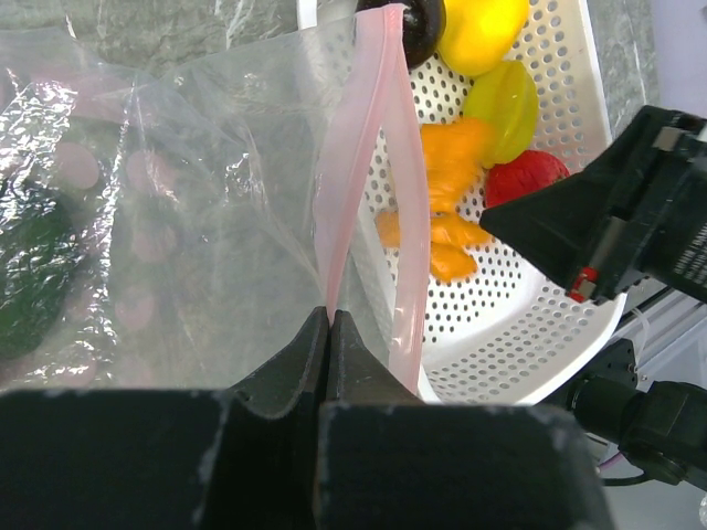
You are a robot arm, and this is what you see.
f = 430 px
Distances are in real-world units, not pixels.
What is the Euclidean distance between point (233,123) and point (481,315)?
28.0 centimeters
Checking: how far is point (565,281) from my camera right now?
24.8 centimeters
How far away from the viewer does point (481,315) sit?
41.8 centimeters
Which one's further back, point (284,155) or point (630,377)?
point (630,377)
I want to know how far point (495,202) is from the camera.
38.0 centimeters
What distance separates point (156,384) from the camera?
29.7 centimeters
